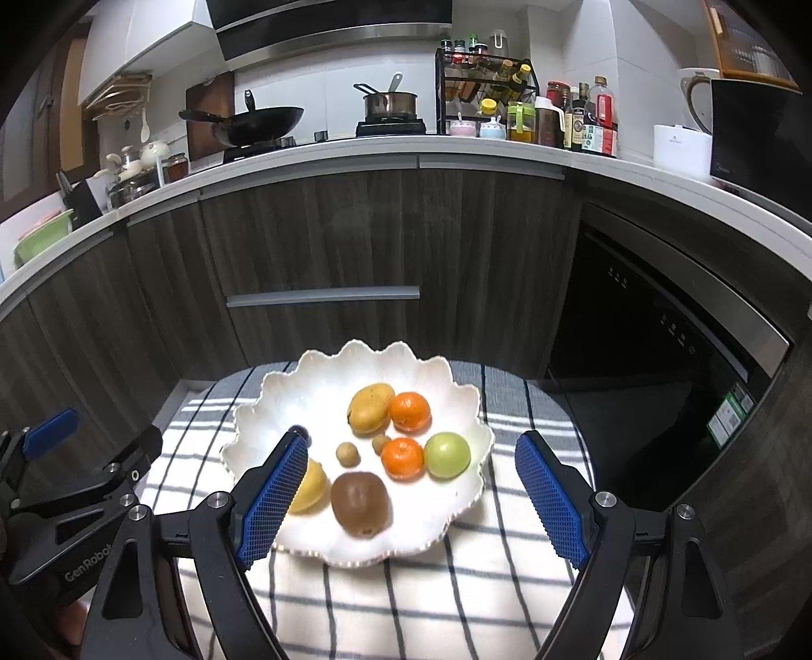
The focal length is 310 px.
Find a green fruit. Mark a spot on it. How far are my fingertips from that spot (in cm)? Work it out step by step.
Where the fingertips would meet: at (413, 435), depth ≈ 12.9 cm
Green fruit: at (446, 452), depth ≈ 29.0 cm
Forward = object depth − fingertip depth = 29.0 − 12.9 = 16.1 cm
Right of the fingertips ≈ 3.3 cm
Down from the fingertips ≈ 6.3 cm
Total distance = √(forward² + right² + down²) = √(16.1² + 3.3² + 6.3²) = 17.6 cm
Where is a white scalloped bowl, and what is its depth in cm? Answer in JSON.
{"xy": [314, 395], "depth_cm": 39.5}
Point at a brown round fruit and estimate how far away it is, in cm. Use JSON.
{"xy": [359, 496], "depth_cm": 25.6}
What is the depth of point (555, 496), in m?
0.078
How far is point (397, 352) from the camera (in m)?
0.407
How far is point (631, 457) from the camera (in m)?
0.481
